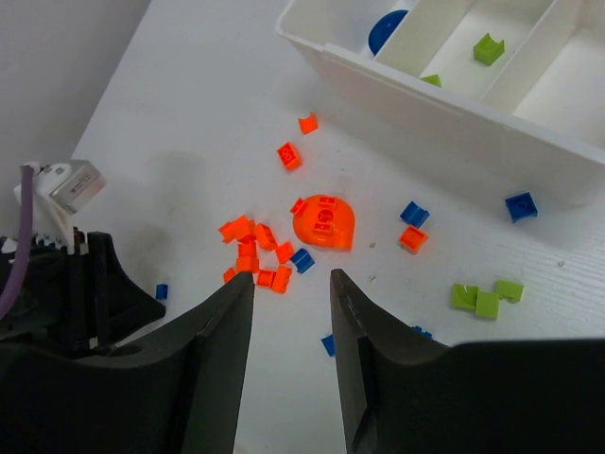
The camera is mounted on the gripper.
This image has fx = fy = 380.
Operator: how far do the fingers have to go forward to get to the blue brick at pixel (414, 217)
Tell me briefly.
Robot: Roughly 11.2 cm ahead of the tips.
Operator: Tell me the gap between the fingertips and the green brick at pixel (488, 300). Tell me briefly.
Robot: Close to 16.3 cm.
Operator: How far is the small orange lego at pixel (412, 238) from the end effector fingertips? Tell me briefly.
Robot: About 16.2 cm.
Operator: How far must the arm move sideways so the gripper is aligned with the blue brick at pixel (414, 217)? Tell me briefly.
Robot: From here, 9.1 cm right.
